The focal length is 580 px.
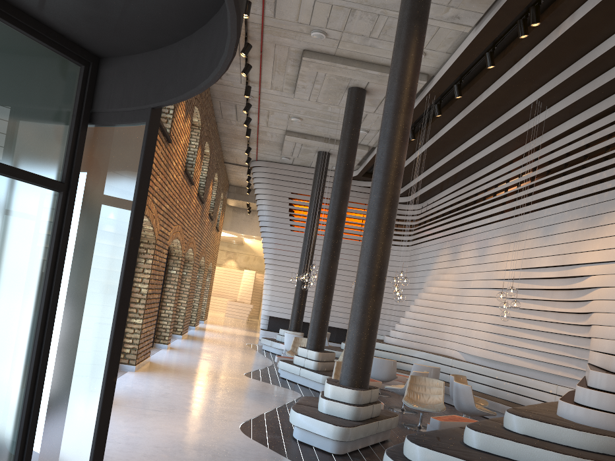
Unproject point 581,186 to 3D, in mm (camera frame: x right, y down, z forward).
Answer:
(4325, -688, 9380)

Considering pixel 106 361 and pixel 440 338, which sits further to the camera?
pixel 440 338

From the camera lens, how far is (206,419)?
277 inches

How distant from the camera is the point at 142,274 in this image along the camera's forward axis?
9765 mm

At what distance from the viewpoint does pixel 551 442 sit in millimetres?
5233

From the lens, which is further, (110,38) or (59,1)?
(110,38)

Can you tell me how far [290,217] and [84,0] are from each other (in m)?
17.7

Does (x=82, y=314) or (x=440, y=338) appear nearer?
(x=82, y=314)

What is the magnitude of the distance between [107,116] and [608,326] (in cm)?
706

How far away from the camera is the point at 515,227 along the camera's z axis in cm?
1139

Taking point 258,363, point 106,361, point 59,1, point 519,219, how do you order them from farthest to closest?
1. point 258,363
2. point 519,219
3. point 106,361
4. point 59,1

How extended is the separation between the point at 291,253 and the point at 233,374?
9.26 m

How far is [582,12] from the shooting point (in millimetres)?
7724

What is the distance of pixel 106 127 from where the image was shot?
3.02 meters

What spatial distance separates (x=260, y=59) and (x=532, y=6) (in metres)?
5.34

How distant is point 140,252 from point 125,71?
720 centimetres

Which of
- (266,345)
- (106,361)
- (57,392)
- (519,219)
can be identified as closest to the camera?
(106,361)

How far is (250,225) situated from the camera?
32.7 m

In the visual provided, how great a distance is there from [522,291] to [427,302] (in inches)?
154

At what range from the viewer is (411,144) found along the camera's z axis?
587 inches

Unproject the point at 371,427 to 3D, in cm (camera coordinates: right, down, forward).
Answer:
(76, 235, 678)

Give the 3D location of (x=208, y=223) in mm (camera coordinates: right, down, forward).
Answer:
(-3215, -204, 18916)

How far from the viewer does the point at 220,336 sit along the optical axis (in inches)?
747
